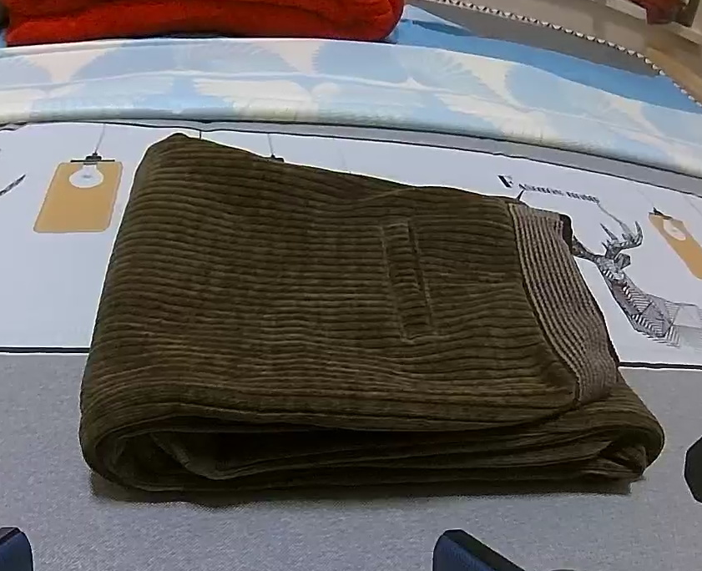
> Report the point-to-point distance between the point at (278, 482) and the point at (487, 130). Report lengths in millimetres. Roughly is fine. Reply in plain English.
I'd say 535 mm.
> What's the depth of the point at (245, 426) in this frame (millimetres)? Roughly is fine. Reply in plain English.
Its depth is about 270 mm.
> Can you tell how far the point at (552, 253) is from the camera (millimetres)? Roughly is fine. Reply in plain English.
Roughly 401 mm.
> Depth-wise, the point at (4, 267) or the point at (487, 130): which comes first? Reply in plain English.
The point at (4, 267).
